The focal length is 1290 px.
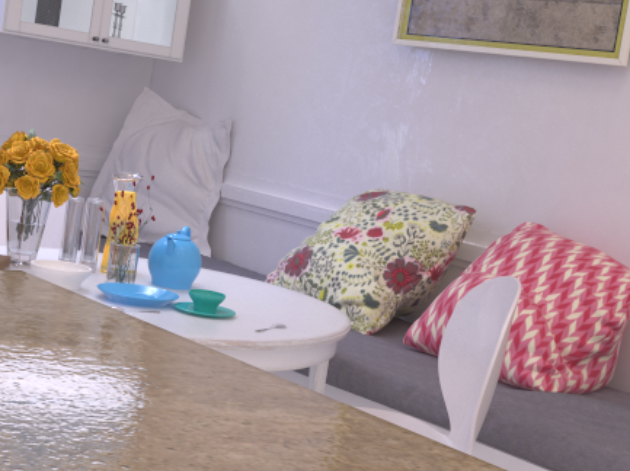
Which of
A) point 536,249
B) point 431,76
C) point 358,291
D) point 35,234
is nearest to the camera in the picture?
point 35,234

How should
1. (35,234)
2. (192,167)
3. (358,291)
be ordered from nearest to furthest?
(35,234)
(358,291)
(192,167)

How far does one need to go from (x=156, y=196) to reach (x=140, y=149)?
0.78 feet

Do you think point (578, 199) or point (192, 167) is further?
point (192, 167)

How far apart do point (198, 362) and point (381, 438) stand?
11.6 inches

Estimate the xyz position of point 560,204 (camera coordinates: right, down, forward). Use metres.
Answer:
(0.76, -0.10, 3.98)

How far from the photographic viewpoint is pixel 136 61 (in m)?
5.61

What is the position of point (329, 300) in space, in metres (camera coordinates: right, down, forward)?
(0.05, 0.20, 4.00)

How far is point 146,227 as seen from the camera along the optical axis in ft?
17.1

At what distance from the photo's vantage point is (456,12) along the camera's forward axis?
4260 mm

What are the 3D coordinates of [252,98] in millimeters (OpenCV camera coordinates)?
(-250, -548, 5145)

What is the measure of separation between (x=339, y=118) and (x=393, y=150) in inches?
12.3

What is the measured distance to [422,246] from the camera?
4013 millimetres

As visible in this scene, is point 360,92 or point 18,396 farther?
point 360,92

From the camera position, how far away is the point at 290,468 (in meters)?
1.11

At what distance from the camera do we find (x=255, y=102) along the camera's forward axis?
16.8 ft

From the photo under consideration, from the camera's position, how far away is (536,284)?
360cm

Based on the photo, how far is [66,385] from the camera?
4.18ft

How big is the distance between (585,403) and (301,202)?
1.78 m

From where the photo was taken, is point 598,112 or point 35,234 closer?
point 35,234

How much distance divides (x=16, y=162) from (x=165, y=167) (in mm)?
2077

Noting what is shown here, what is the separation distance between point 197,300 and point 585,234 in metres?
1.43

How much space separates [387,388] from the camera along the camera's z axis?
3416mm
